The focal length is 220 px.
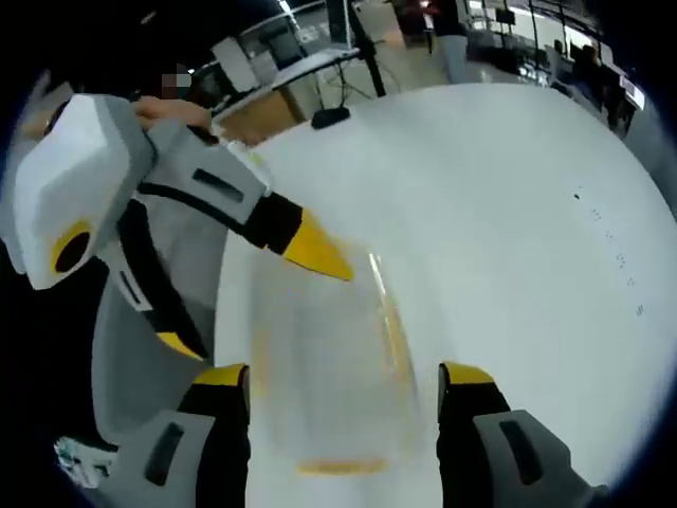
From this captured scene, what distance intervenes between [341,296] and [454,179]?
22.9 cm

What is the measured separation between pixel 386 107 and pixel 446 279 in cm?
46.4

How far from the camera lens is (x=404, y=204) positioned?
0.282 m

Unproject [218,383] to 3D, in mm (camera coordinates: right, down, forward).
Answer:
(-51, 51, 72)

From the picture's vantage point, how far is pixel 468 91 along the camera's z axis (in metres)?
0.423

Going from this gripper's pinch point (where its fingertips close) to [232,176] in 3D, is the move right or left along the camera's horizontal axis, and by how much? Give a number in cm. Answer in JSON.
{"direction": "left", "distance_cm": 5.8}

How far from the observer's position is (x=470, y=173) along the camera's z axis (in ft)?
0.908

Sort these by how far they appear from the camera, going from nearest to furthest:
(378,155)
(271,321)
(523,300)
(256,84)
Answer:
(523,300), (271,321), (378,155), (256,84)

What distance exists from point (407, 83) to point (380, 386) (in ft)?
10.793

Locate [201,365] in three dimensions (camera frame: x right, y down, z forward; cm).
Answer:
(-20.8, 15.6, 25.9)

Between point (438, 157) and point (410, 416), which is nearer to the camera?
point (410, 416)

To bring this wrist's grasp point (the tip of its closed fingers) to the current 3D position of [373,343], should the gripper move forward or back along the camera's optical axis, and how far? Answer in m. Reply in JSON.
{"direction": "forward", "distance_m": 0.083}

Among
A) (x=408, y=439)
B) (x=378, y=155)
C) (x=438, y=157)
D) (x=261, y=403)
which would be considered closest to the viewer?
(x=408, y=439)

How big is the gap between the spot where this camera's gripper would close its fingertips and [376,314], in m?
0.099

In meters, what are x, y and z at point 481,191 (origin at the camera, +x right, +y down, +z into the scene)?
(0.193, -0.096, 0.256)

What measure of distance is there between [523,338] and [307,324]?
234 mm

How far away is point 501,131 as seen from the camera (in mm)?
305

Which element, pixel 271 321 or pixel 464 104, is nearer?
pixel 271 321

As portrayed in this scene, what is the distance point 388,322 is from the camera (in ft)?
0.709

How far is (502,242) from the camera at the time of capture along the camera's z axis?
0.213 m

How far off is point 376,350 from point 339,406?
0.069 m

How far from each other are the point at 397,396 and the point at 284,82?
2.408 feet

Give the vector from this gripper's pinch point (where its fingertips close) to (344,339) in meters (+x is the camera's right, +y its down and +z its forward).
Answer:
(-0.009, 0.026, 0.094)

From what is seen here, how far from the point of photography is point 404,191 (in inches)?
11.60

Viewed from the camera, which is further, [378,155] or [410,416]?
[378,155]

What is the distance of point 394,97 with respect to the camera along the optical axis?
47.9 centimetres

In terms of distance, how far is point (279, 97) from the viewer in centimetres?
146.6
